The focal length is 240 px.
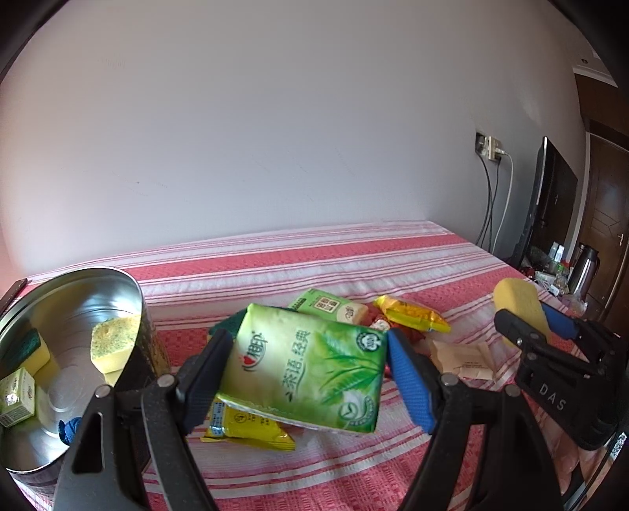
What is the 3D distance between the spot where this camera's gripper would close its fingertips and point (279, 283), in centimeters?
17.8

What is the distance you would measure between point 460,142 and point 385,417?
2.326 ft

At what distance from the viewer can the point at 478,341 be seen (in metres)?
0.203

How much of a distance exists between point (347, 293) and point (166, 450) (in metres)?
0.259

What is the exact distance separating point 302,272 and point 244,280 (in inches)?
3.14

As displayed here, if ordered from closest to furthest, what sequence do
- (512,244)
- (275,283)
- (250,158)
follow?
(275,283), (250,158), (512,244)

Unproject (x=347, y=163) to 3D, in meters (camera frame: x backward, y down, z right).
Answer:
(-0.458, -0.217, 0.082)

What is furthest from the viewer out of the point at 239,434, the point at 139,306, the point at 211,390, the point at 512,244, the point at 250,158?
the point at 512,244

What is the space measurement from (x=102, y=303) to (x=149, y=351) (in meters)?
0.152

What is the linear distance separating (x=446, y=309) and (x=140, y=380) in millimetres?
310

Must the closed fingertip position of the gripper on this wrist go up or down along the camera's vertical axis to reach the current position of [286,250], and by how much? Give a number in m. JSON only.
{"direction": "up", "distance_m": 0.064}

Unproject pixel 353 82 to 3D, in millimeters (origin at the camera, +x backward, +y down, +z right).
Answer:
(-373, -378, 93)

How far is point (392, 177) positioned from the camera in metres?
0.505

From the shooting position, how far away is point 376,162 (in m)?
0.475

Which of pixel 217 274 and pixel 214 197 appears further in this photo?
pixel 214 197

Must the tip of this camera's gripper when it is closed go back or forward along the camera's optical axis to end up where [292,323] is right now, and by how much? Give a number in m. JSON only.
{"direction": "back", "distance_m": 0.023}

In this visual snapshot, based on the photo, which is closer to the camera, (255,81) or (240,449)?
(240,449)

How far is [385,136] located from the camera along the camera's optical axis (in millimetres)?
451

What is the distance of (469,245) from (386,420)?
465mm

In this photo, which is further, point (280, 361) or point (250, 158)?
point (250, 158)

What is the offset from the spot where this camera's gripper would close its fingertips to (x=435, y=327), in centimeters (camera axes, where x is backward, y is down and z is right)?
(-4.8, 1.5, 10.8)

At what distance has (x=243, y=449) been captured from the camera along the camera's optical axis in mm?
122

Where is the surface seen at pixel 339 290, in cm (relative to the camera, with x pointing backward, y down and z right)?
(-28.9, 2.6, 3.9)

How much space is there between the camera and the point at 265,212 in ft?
1.501

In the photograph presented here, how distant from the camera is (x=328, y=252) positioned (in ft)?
1.279

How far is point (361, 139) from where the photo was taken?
44.0cm

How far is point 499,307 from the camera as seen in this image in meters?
0.148
